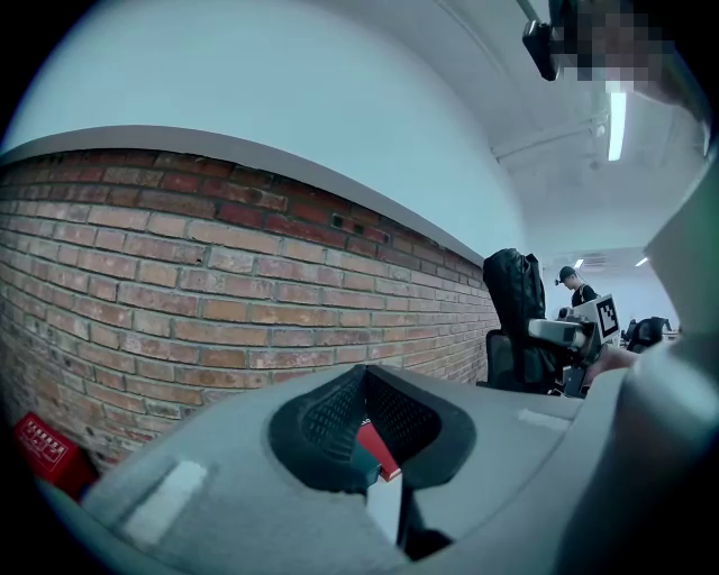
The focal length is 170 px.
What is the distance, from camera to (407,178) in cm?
46.4

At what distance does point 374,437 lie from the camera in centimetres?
36.1

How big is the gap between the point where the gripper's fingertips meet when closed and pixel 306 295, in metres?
0.374

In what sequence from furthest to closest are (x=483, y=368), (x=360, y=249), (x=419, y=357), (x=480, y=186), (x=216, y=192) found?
(x=483, y=368) → (x=480, y=186) → (x=419, y=357) → (x=360, y=249) → (x=216, y=192)

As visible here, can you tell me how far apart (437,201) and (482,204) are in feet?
1.678

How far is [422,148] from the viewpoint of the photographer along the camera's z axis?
0.513 meters

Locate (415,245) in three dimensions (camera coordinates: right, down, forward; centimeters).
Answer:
(22.7, -17.0, 68.6)

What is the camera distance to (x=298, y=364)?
429 millimetres

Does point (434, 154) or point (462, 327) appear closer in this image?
point (434, 154)

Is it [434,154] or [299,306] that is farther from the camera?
[434,154]

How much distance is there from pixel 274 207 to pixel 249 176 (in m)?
0.113

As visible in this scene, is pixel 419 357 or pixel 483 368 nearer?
pixel 419 357

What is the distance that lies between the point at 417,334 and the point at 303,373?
0.480 metres

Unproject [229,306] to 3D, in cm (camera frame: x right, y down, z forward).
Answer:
(-31.3, 4.9, 34.4)

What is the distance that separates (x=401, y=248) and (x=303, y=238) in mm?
373

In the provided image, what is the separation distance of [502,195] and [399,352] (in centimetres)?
151.9

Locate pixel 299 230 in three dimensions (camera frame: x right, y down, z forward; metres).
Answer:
(-0.169, -0.151, 0.437)

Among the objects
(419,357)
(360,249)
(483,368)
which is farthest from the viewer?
(483,368)

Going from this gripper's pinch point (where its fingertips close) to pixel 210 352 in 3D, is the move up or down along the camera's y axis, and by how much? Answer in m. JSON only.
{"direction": "down", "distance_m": 0.106}

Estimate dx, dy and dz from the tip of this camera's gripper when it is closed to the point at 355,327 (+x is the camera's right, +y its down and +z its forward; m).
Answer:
(-0.026, 0.080, 0.419)

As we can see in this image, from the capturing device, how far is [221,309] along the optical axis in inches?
13.12

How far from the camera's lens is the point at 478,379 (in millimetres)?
1152

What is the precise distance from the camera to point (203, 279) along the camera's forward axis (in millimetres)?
311

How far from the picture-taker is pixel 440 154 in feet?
1.900

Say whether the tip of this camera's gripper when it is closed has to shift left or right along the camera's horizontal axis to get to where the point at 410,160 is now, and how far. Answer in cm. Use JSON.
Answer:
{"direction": "right", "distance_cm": 15.5}

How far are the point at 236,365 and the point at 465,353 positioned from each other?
3.960ft

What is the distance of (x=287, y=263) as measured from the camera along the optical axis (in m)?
0.421
